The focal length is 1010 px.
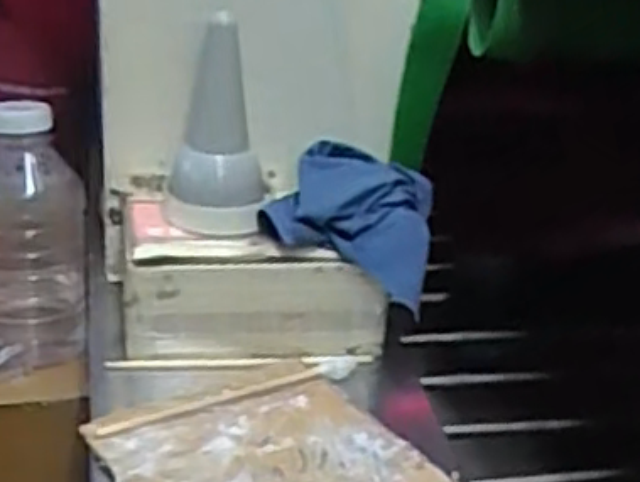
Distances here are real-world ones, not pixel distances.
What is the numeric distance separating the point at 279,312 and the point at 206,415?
0.10 m

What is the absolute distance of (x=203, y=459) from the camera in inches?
24.81

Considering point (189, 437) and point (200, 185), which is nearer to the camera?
point (189, 437)

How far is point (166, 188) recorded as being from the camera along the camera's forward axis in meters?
0.78

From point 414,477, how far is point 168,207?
0.27 meters

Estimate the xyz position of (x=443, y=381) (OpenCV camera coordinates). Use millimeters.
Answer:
(102, 116, 824)

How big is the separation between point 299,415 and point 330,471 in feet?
0.21

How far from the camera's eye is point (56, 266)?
0.88 m

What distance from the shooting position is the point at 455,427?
77.4 centimetres

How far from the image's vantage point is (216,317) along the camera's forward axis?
0.73 m

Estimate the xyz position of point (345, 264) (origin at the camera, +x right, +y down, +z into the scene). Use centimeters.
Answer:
(1.8, 1.7, 72.7)

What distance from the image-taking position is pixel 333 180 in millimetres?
741

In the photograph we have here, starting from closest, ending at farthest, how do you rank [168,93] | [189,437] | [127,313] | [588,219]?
1. [189,437]
2. [127,313]
3. [168,93]
4. [588,219]

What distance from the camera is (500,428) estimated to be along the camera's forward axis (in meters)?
0.78

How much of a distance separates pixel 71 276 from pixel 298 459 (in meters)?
0.34

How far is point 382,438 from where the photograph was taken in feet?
2.18

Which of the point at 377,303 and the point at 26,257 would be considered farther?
the point at 26,257

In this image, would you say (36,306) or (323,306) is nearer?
(323,306)

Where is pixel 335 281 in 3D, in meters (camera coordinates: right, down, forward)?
(0.011, 0.030, 0.732)

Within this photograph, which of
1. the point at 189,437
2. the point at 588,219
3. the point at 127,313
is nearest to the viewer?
the point at 189,437

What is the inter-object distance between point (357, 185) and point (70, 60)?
45.0 centimetres

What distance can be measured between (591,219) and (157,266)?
1.601 ft

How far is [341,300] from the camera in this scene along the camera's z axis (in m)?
0.74
